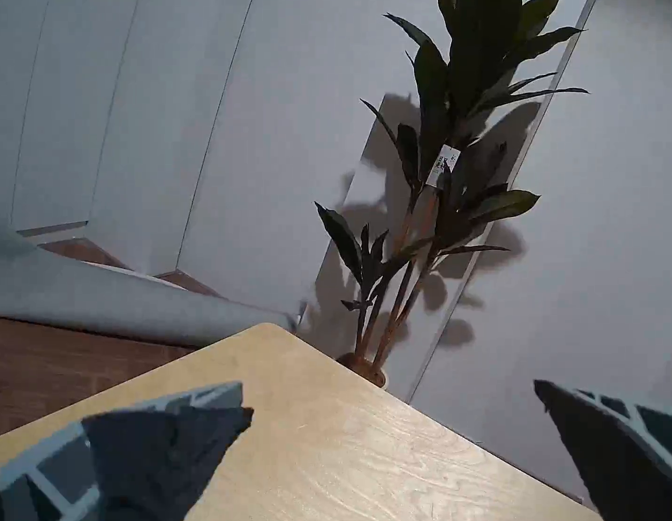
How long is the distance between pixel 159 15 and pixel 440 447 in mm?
1995

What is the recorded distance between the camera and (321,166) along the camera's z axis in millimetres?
1854

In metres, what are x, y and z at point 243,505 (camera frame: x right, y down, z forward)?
(-0.080, 0.202, 0.374)

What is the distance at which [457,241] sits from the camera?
1.411 metres

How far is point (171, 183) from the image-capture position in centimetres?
201.5

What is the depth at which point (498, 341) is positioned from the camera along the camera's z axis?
65.55 inches

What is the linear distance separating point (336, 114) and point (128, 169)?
0.980 metres

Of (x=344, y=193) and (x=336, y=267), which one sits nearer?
(x=336, y=267)

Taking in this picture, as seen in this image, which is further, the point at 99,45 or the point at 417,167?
the point at 99,45

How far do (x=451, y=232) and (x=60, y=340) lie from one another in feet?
4.307

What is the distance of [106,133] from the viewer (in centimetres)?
208.1

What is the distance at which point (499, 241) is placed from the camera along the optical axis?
1.604 meters

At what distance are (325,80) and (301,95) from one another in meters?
0.122

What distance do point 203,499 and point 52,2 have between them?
1.887 m

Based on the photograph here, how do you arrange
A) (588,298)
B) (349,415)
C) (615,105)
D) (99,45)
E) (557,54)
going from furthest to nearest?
(99,45), (588,298), (615,105), (557,54), (349,415)

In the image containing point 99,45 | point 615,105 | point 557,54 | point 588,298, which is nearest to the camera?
point 557,54

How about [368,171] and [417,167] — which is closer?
[417,167]

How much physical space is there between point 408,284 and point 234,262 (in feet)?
3.009

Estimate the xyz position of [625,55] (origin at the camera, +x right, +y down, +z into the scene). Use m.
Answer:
(0.931, -0.677, 1.315)

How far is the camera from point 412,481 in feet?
1.482

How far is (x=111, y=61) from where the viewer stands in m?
1.924

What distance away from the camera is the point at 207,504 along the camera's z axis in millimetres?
365

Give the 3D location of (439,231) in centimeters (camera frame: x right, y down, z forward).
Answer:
(31.7, -9.3, 140.8)
